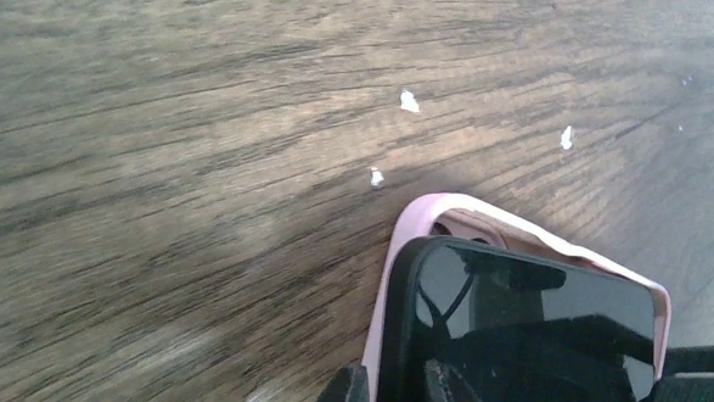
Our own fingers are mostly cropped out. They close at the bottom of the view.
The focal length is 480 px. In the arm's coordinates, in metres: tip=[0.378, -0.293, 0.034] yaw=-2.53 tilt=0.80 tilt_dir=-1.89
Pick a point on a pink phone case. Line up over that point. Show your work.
Pink phone case: at (464, 213)
Spot straight below the gripper: (334, 368)
Gap right in the picture ≈ 0.038 m
Gap up in the picture ≈ 0.037 m
Picture right, in the arm's axes = (cos(yaw), sin(yaw)) = (cos(-2.53), sin(-2.53)) = (-0.819, -0.574)
Picture up, in the arm's axes = (-sin(yaw), cos(yaw)) = (0.574, -0.819)
Move = gap right × picture right + gap up × picture up = 0.038 × (-0.819, -0.574) + 0.037 × (0.574, -0.819) = (-0.010, -0.052) m
Target = tip + move = (0.378, -0.293) + (-0.010, -0.052) = (0.368, -0.345) m
Distance to move = √((-0.010)² + (-0.052)²) = 0.053 m
Lined up already (within 0.02 m)? 0.053 ≥ 0.02, so no
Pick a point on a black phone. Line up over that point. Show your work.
Black phone: at (550, 339)
Spot straight below the gripper: (334, 368)
Gap right in the picture ≈ 0.053 m
Gap up in the picture ≈ 0.003 m
Picture right, in the arm's axes = (cos(yaw), sin(yaw)) = (cos(-2.53), sin(-2.53)) = (-0.819, -0.574)
Picture up, in the arm's axes = (-sin(yaw), cos(yaw)) = (0.574, -0.819)
Move = gap right × picture right + gap up × picture up = 0.053 × (-0.819, -0.574) + 0.003 × (0.574, -0.819) = (-0.042, -0.033) m
Target = tip + move = (0.378, -0.293) + (-0.042, -0.033) = (0.336, -0.326) m
Distance to move = √((-0.042)² + (-0.033)²) = 0.053 m
Lined up already (within 0.02 m)? 0.053 ≥ 0.02, so no
